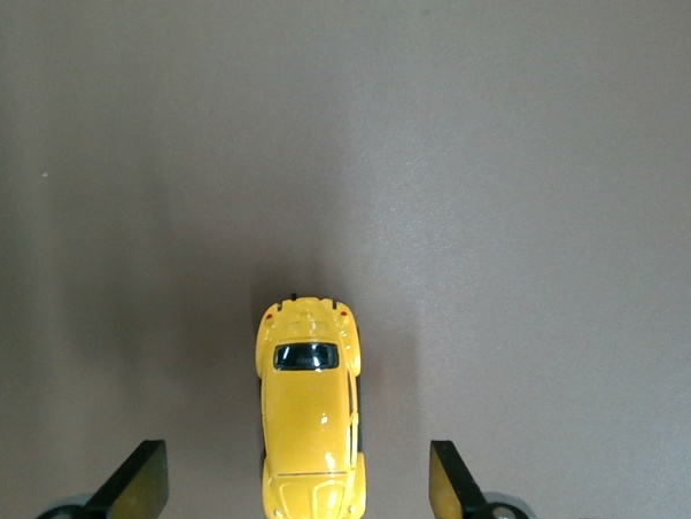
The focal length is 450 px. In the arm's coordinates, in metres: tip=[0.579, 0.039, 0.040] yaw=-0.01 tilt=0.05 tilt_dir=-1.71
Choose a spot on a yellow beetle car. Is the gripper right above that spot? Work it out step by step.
Yellow beetle car: at (307, 350)
Going straight down, the gripper lands at: (302, 427)
Gap right in the picture ≈ 0.003 m
Gap up in the picture ≈ 0.030 m
Picture right, in the arm's axes = (cos(yaw), sin(yaw)) = (cos(-0.01), sin(-0.01)) = (1.000, -0.010)
Picture up, in the arm's axes = (-sin(yaw), cos(yaw)) = (0.010, 1.000)
Move = gap right · picture right + gap up · picture up = 0.003 · (1.000, -0.010) + 0.030 · (0.010, 1.000) = (0.003, 0.030) m
New position = tip + move = (0.579, 0.039) + (0.003, 0.030) = (0.582, 0.069) m
Length of the move = √(0.003² + 0.030²) = 0.030 m
Lined up (within 0.02 m)? 0.030 ≥ 0.02, so no
